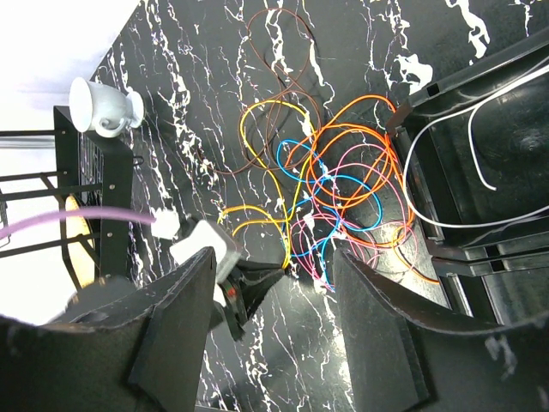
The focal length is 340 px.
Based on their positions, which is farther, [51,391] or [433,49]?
[433,49]

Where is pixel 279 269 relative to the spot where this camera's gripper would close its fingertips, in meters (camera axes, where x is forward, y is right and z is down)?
(0.275, 0.003, 0.055)

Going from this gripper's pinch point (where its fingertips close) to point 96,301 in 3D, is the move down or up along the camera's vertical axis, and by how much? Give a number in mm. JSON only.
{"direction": "down", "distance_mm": 50}

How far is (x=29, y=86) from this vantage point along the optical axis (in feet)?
2.249

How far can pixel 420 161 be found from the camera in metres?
0.267

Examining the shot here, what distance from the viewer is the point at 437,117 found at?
0.286 meters

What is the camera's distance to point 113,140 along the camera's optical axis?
1.868ft

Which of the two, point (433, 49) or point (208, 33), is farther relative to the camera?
point (208, 33)

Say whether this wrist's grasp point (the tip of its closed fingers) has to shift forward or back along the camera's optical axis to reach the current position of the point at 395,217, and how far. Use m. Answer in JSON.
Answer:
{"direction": "forward", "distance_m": 0.181}

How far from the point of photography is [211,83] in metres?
0.476

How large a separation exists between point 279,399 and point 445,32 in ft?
1.577

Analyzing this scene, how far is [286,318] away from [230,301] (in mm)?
149

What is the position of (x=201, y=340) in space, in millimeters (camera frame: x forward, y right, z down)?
(118, -27, 46)

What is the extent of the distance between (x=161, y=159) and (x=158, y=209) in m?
0.094

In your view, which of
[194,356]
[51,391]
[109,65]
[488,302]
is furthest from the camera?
[109,65]

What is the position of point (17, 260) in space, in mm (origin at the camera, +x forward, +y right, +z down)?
(790, -620, 121)

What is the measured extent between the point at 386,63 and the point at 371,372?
301 millimetres

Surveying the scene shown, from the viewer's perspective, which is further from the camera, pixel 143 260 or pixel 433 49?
pixel 143 260

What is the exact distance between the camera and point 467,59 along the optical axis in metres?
0.274

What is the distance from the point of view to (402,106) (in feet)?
0.803

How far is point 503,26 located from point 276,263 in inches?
13.03

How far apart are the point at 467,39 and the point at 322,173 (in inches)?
7.02

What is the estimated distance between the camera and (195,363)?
10.9 centimetres

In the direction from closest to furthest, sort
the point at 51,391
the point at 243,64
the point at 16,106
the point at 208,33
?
the point at 51,391 < the point at 243,64 < the point at 208,33 < the point at 16,106

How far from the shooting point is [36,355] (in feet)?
0.140

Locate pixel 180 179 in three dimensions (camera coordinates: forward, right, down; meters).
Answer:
(0.554, -0.161, -0.049)

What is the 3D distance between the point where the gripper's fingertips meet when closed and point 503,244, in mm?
154
